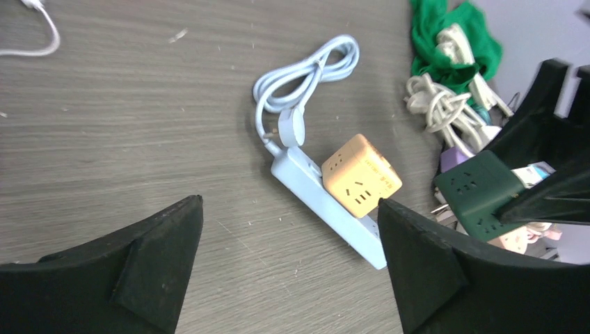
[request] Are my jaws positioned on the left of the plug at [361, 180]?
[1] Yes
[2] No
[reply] 1
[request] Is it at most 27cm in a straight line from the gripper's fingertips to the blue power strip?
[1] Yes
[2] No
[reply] 1
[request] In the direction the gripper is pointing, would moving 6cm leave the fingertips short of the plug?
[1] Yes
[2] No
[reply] 1
